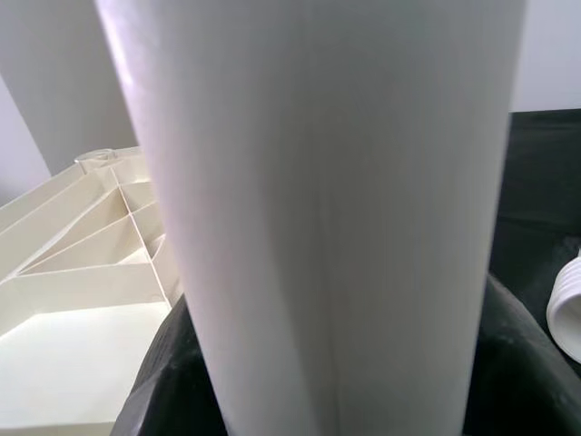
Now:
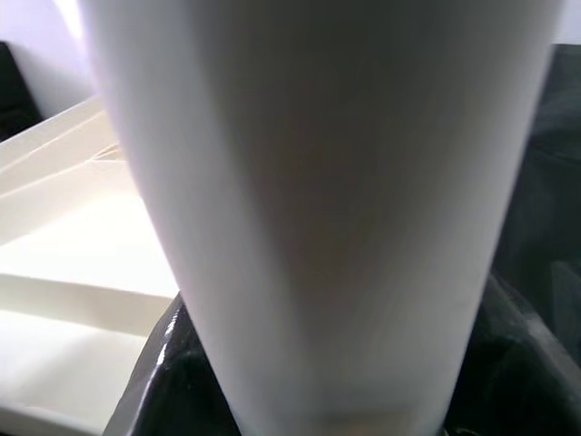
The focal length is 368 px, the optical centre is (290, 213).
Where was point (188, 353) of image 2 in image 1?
on the gripper
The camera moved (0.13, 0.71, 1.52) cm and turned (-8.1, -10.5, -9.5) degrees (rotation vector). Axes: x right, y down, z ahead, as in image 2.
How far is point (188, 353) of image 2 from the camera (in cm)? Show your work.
Same point in image 1: it moves with the camera, so can't triangulate
Depth ≈ 5.8 cm
